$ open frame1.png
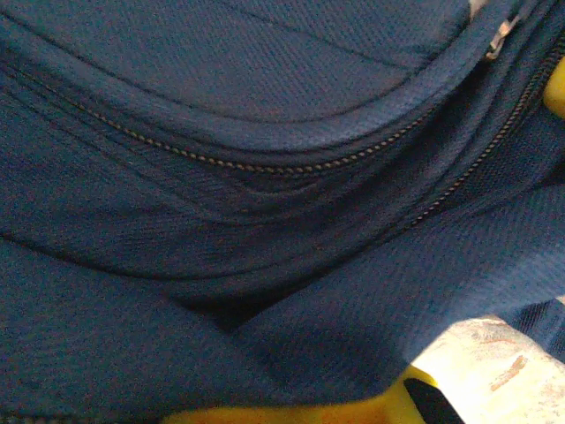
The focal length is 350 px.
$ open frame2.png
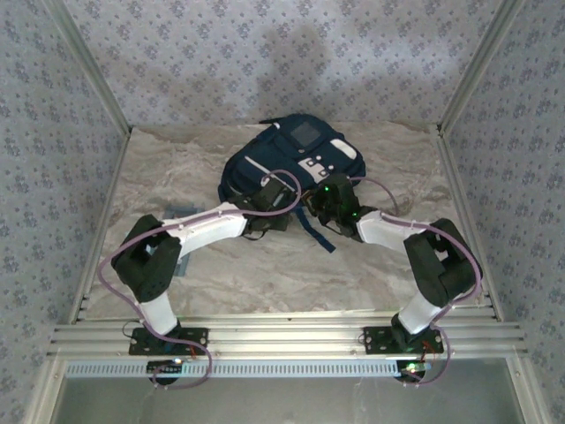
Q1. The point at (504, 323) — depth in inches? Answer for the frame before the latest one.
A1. 6.7 in

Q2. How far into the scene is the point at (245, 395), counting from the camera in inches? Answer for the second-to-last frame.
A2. 2.3 in

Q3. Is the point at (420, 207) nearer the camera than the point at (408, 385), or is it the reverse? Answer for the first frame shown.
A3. the point at (408, 385)

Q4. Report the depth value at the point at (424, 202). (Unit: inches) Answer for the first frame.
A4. 4.3 in

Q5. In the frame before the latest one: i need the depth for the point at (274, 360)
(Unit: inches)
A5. 2.8 in

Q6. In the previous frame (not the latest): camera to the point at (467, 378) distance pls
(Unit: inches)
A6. 6.5 in

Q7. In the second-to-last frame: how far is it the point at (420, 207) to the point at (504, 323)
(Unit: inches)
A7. 4.2 in

